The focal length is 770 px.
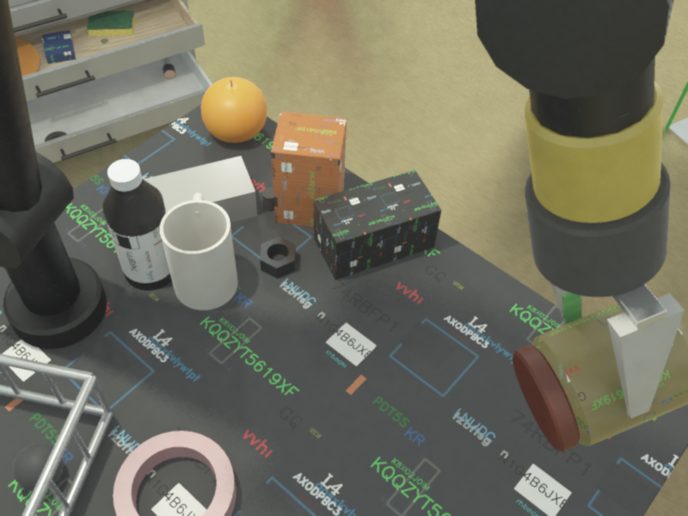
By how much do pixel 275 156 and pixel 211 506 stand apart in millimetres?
360

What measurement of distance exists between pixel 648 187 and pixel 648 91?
0.06 meters

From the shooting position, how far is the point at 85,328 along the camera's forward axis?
0.80 m

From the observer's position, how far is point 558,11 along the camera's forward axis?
306 mm

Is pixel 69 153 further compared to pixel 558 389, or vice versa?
pixel 69 153

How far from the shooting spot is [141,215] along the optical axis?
763 mm

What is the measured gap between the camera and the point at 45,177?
685 millimetres

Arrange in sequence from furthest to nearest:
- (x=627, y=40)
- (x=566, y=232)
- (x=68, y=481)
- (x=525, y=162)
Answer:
(x=525, y=162)
(x=68, y=481)
(x=566, y=232)
(x=627, y=40)

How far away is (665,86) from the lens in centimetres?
233.7

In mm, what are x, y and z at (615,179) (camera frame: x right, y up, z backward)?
(132, 38, -376)

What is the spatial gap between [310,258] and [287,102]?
1434 mm

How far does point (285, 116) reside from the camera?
855 millimetres

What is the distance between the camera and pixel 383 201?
0.85 meters

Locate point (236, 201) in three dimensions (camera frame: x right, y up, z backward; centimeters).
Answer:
(-12.4, 6.5, -88.9)

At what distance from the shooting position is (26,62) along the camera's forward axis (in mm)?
1905

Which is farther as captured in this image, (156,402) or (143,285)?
(143,285)

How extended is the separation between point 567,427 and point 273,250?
44.6 centimetres
